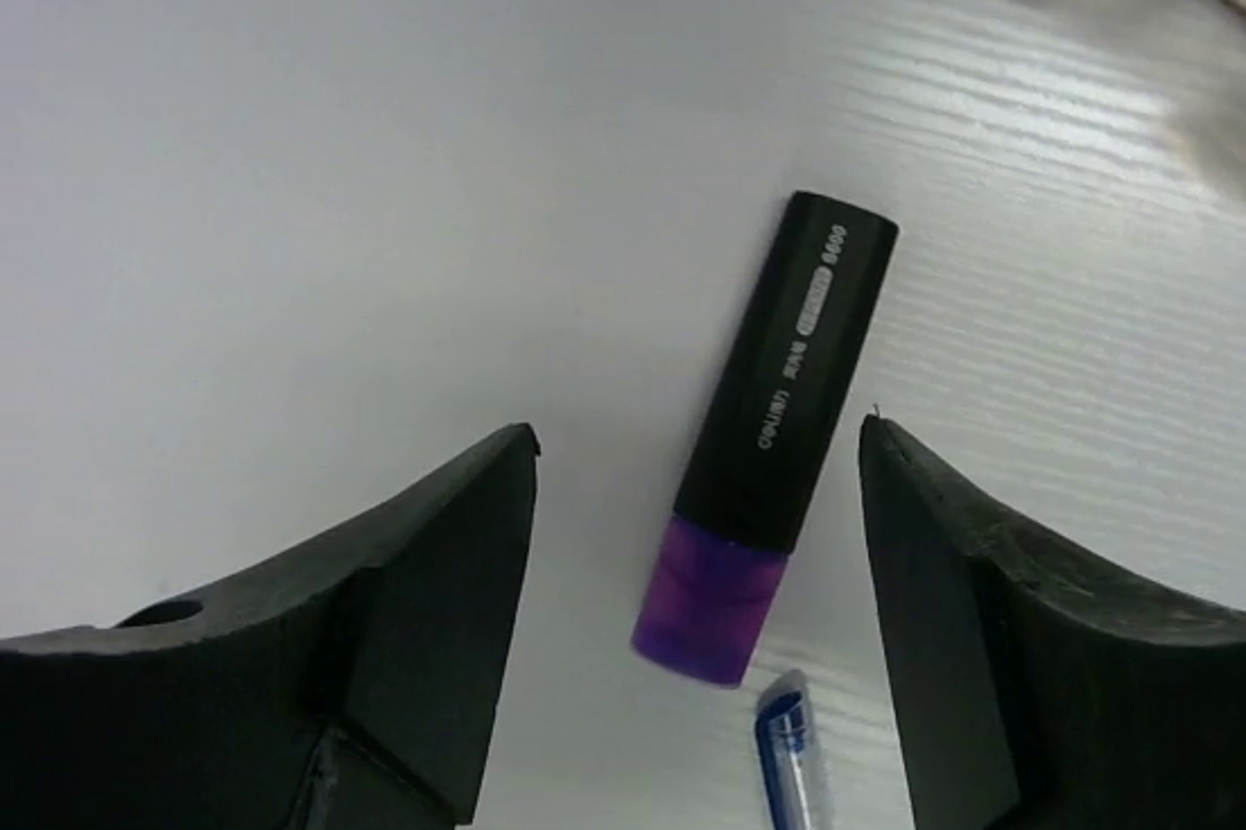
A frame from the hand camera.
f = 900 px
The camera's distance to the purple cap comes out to 18 cm.
